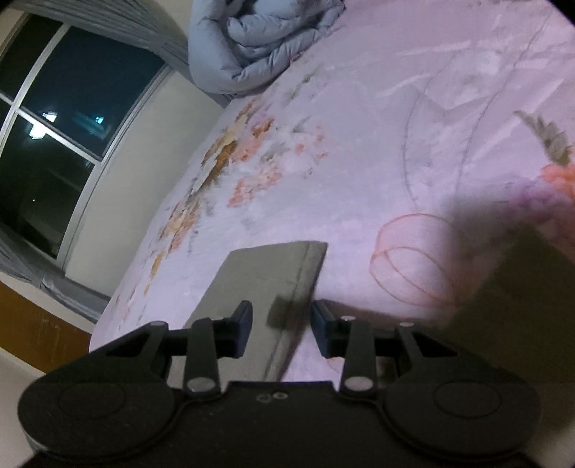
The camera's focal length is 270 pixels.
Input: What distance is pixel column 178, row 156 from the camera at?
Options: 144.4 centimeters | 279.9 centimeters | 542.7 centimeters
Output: 144.4 centimeters
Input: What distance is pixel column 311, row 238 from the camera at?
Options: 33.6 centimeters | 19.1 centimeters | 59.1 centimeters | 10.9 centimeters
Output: 19.1 centimeters
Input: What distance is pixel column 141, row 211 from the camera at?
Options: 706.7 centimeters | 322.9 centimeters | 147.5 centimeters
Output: 147.5 centimeters
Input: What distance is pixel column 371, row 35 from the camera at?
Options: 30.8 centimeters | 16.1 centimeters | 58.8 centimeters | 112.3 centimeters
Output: 30.8 centimeters
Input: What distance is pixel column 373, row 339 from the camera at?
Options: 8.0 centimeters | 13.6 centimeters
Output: 8.0 centimeters
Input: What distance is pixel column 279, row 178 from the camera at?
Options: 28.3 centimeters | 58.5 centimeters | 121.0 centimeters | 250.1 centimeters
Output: 28.3 centimeters
